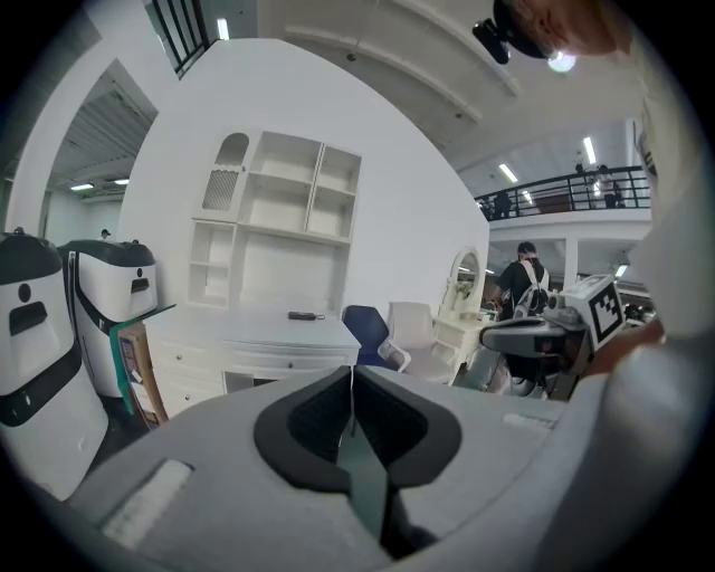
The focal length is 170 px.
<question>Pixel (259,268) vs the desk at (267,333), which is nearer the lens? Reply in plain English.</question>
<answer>Of pixel (259,268) and the desk at (267,333), the lower depth value goes to the desk at (267,333).</answer>
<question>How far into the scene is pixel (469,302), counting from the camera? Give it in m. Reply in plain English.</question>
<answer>The z-distance from the camera to pixel (469,302) is 1.762 m.</answer>
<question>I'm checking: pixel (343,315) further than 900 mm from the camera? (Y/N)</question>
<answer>Y</answer>
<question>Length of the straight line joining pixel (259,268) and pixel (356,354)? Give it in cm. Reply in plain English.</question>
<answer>The estimated distance from pixel (356,354) to pixel (259,268) is 89.1 cm.</answer>
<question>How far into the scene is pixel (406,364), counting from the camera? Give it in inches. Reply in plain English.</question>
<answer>The depth of pixel (406,364) is 44.1 in.</answer>
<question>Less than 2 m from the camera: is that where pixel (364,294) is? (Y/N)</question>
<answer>Y</answer>
